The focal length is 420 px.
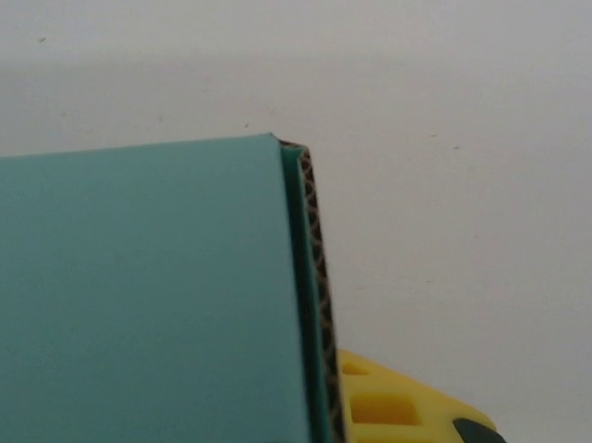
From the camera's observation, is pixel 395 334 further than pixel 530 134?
No

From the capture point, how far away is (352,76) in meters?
0.154

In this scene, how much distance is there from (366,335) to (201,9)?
13.2cm

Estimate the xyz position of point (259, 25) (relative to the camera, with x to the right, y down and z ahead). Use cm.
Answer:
(-1.4, -7.4, 15.6)

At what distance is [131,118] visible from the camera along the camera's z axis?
14.4 cm

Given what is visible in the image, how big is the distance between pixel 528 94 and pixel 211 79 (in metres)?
0.120

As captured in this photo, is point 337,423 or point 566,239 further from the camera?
point 566,239

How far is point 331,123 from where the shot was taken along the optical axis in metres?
0.149

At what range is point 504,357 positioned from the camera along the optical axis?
5.29 inches

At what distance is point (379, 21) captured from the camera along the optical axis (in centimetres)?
16.1

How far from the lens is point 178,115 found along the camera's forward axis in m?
0.145

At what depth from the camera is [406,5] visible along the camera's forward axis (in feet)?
0.538

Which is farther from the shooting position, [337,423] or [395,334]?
[395,334]

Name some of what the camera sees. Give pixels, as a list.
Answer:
- box (119,301)

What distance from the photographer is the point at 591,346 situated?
13.8 centimetres

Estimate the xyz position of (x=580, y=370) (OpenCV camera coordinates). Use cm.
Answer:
(9.4, 4.9, 13.5)

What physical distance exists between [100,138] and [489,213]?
0.446 feet

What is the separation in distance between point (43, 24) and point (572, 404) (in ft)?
0.728
